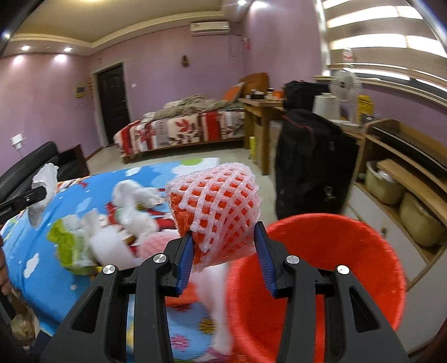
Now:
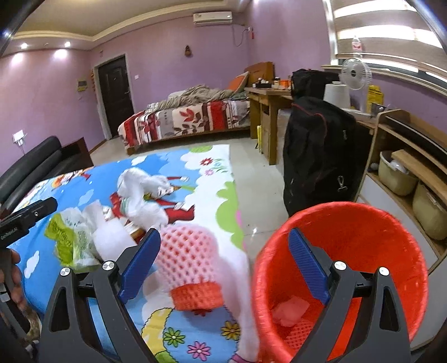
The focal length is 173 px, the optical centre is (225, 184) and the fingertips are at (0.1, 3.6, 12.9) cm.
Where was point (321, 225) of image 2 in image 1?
[296, 235]
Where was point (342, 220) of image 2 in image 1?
[318, 230]
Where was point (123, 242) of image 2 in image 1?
[117, 246]
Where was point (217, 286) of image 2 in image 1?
[194, 286]
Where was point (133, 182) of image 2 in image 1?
[127, 193]
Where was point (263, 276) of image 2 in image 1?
[236, 278]
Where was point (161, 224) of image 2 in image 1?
[151, 232]
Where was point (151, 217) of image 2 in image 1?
[142, 226]
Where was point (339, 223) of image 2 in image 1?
[314, 233]
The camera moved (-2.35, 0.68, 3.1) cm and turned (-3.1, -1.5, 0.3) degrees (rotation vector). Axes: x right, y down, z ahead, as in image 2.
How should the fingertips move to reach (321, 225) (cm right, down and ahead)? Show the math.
Match in image 1: (296, 235)
Lens distortion: too large to triangulate
Depth by eye ≈ 23.3 cm
Right of the camera ≈ 15.0 cm
Down from the camera ≈ 6.4 cm
Offset = (right, down, depth) - fingertips = (15.0, 6.4, 23.3) - (0.1, 3.6, 12.9) = (14.9, 2.8, 10.4) cm
Between the fingers? no
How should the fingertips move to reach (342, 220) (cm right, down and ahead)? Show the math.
Match in image 1: (318, 230)
Lens distortion: too large to triangulate
Depth by eye ≈ 22.6 cm
Right of the camera ≈ 19.0 cm
Down from the camera ≈ 5.8 cm
Offset = (right, down, depth) - fingertips = (19.0, 5.8, 22.6) - (0.1, 3.6, 12.9) = (18.9, 2.2, 9.7) cm
Between the fingers? no
